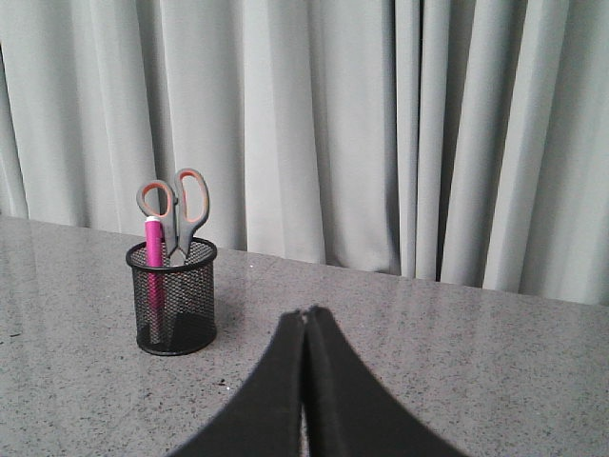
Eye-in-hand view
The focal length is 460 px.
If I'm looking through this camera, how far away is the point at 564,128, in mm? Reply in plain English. From the lens, the point at 564,128 is about 599 mm away.
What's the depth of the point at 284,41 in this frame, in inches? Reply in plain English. The point at 284,41 sits 24.7 in from the camera.
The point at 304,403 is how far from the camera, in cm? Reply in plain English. The point at 304,403 sits 8.8 cm from the camera.
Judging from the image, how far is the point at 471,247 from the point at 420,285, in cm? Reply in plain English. The segment joining the point at 471,247 and the point at 420,285 has a length of 10.1 cm.
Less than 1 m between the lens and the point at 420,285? yes
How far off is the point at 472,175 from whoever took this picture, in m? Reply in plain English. Relative to the camera, the point at 472,175 sits at a depth of 0.644 m.
